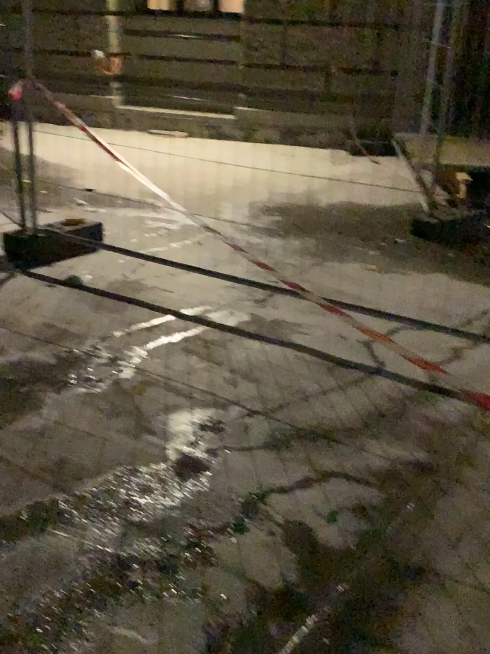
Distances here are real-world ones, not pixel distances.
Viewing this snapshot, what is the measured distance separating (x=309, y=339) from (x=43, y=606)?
202 cm

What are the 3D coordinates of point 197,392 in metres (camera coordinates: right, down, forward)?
(-0.19, 0.27, 3.07)

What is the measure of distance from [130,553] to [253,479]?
0.53 meters

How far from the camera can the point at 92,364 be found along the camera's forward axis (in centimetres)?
326

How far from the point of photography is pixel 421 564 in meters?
2.11

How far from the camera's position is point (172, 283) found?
4245 millimetres

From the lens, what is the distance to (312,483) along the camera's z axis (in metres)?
2.48

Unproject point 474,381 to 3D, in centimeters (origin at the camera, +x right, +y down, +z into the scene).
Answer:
(102, 24, 329)

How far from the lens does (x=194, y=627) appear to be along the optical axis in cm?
185

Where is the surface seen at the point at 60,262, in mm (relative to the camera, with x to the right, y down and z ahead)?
(-1117, -390, 4543)

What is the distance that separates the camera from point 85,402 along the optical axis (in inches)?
116

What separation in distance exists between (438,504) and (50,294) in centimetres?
248

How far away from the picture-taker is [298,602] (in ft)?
6.42

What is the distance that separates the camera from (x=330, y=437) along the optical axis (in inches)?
109

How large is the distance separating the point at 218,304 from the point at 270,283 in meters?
0.45

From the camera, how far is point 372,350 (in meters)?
3.55

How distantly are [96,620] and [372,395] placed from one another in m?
1.61
